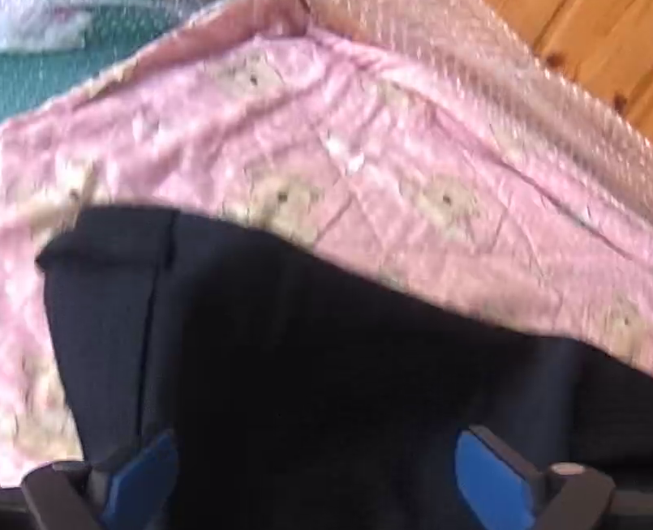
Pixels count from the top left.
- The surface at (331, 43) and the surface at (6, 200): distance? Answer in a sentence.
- A string stretched from the surface at (331, 43) to the surface at (6, 200) would measure 31.4 centimetres.
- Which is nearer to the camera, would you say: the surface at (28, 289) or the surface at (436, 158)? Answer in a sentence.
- For the surface at (28, 289) versus the surface at (436, 158), closer to the camera is the surface at (28, 289).
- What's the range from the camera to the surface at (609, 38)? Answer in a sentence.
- The depth at the surface at (609, 38) is 42.4 centimetres.
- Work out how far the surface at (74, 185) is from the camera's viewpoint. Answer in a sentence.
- Along the camera's viewing axis, the surface at (74, 185) is 32.6 centimetres out.
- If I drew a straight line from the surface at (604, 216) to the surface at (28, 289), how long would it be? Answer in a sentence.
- Measured point to point, the surface at (604, 216) and the surface at (28, 289) are 42.8 centimetres apart.
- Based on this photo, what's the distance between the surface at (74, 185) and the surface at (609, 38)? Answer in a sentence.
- The segment joining the surface at (74, 185) and the surface at (609, 38) has a length of 40.7 centimetres.
